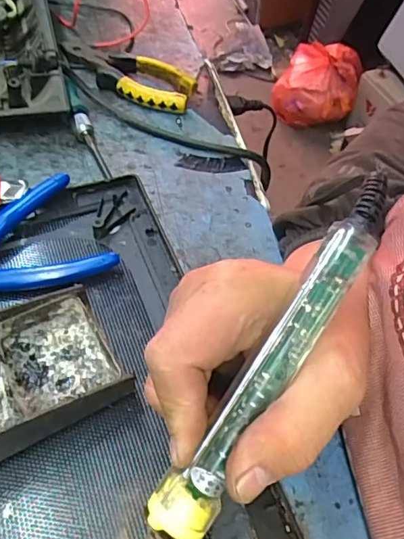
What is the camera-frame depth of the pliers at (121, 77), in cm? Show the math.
Edges: (61, 46), (197, 91)
Real size across the view ≈ 12.8 cm
Apparent size = sqrt((197 - 61)^2 + (91 - 46)^2) = 143 px
Focal length ≈ 530 px
Distance from the camera = focal length * real size / apparent size = 530 * 12.8 / 143 = 47.4 cm
